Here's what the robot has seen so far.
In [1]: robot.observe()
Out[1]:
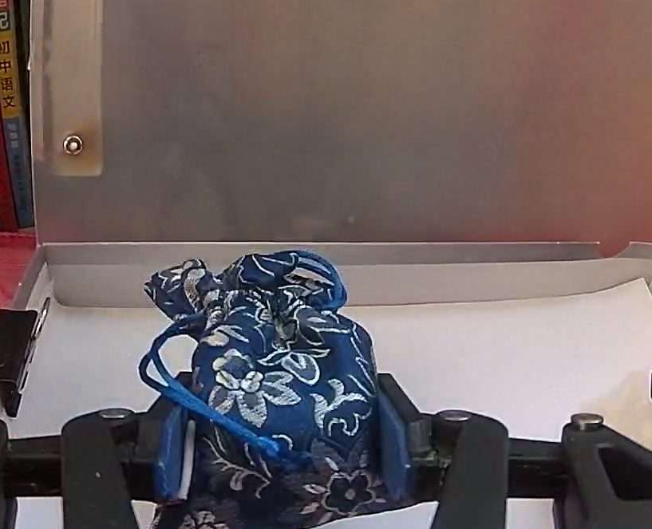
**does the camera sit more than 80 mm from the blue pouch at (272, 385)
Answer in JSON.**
{"estimate": true}

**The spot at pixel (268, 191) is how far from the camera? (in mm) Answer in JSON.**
{"estimate_mm": 248}

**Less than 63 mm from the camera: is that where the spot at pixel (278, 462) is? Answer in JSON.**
{"estimate": false}

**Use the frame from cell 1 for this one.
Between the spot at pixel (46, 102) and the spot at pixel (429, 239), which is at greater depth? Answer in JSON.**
{"estimate": "spot at pixel (429, 239)"}

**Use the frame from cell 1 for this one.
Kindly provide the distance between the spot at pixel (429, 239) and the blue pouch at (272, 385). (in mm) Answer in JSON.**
{"estimate_mm": 156}

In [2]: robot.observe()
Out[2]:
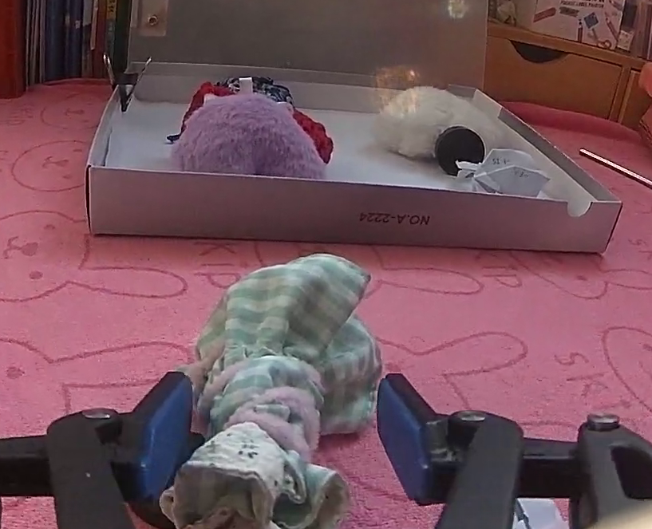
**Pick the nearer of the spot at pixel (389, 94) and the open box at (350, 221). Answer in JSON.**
{"estimate": "open box at (350, 221)"}

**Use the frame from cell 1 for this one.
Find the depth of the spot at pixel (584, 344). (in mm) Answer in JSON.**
{"estimate_mm": 252}

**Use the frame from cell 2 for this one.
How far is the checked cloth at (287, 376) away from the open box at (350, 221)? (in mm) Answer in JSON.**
{"estimate_mm": 154}

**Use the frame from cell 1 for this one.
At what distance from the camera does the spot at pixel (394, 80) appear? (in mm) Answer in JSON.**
{"estimate_mm": 241}

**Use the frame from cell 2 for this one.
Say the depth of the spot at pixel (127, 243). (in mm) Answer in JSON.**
{"estimate_mm": 272}

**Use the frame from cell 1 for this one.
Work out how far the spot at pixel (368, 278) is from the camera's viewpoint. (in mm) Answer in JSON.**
{"estimate_mm": 248}

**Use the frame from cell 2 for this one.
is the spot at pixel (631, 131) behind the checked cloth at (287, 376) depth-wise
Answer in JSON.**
{"estimate": true}

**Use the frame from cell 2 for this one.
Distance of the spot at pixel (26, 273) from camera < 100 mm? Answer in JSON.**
{"estimate": false}

